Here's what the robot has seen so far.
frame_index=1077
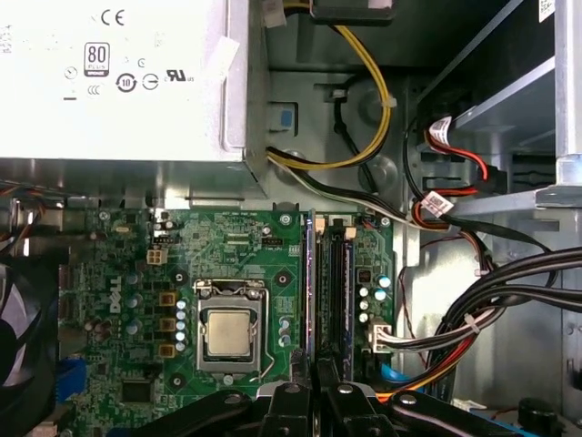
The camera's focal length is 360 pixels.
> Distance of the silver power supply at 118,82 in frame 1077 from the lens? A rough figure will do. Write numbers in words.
twelve centimetres
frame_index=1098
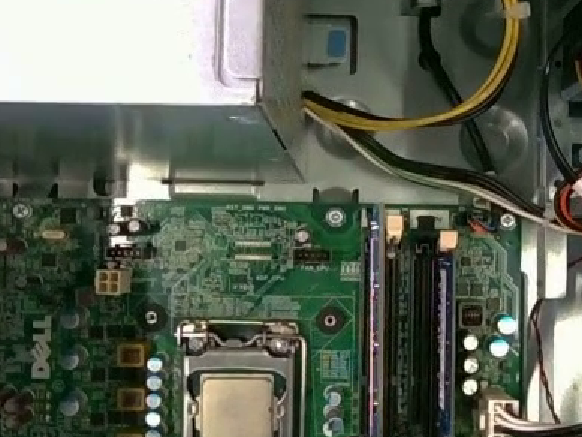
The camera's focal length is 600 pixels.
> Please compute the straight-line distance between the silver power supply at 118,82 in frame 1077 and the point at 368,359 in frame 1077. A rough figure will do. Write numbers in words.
twenty-two centimetres
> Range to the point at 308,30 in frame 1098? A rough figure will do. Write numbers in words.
twenty-six centimetres
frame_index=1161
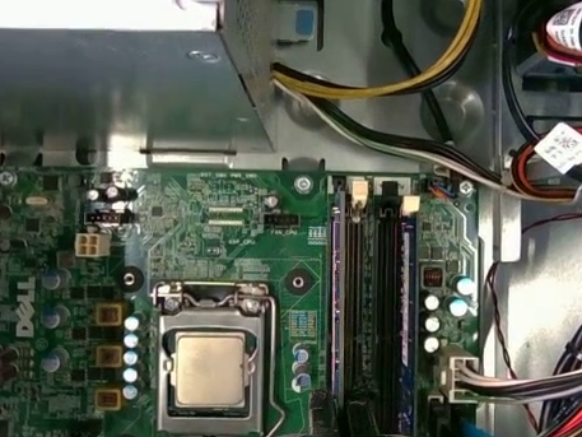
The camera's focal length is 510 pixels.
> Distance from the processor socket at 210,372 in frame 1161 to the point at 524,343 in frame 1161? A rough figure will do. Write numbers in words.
fifteen centimetres
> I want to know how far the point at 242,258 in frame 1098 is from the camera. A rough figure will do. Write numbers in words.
twenty-five centimetres
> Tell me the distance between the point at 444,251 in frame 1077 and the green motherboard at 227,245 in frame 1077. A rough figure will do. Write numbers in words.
seventeen centimetres
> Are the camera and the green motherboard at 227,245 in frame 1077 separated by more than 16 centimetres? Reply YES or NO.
YES
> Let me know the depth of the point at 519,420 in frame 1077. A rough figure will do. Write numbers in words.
twenty-five centimetres
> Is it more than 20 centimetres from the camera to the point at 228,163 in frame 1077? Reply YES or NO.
NO
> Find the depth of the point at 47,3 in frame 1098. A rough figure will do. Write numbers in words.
eleven centimetres
